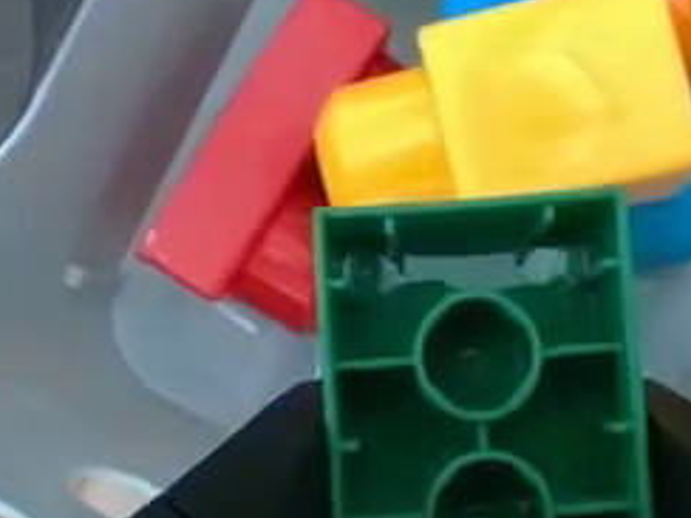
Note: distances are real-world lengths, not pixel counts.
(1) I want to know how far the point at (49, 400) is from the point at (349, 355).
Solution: 8.9 centimeters
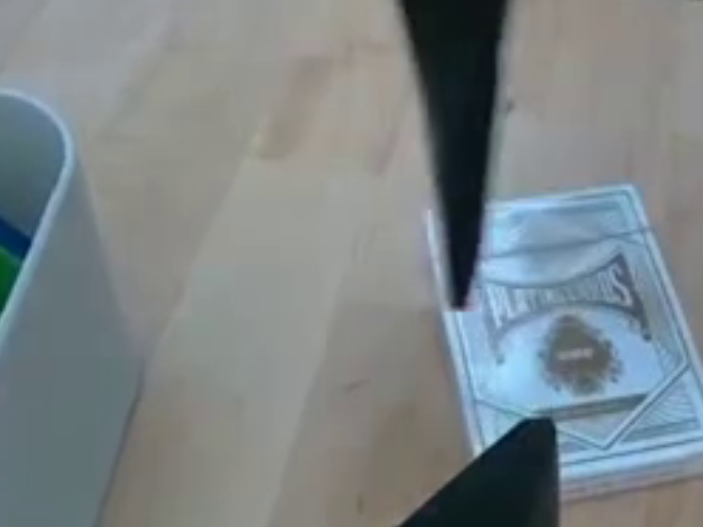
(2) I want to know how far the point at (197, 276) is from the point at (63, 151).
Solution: 8.0 centimeters
